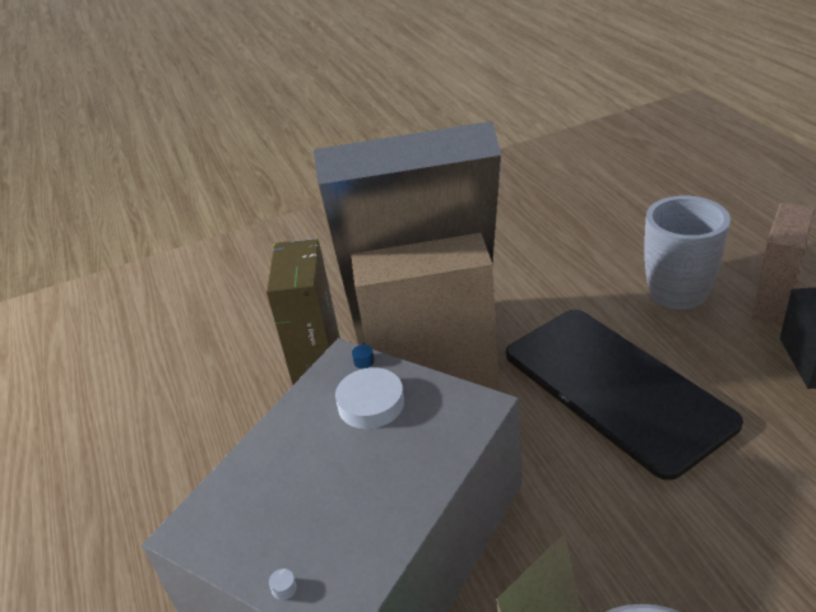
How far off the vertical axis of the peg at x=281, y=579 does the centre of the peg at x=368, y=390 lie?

12cm

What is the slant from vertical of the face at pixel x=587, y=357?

90°

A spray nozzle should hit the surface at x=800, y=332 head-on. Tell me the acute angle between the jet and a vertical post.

90°

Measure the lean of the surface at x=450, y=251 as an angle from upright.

90°

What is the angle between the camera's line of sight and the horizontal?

38°

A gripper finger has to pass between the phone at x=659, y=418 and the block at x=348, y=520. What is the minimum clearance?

7cm

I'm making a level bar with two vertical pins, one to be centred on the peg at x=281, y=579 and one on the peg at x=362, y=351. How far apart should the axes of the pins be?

16cm

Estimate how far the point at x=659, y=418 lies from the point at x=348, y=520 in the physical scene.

23cm

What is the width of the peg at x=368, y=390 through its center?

4cm

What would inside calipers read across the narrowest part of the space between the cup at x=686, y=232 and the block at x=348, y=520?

20cm

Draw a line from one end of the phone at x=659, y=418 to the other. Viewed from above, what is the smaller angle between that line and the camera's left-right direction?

55°

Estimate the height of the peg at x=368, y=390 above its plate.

1cm

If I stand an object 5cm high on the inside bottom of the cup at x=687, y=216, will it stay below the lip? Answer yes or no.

yes

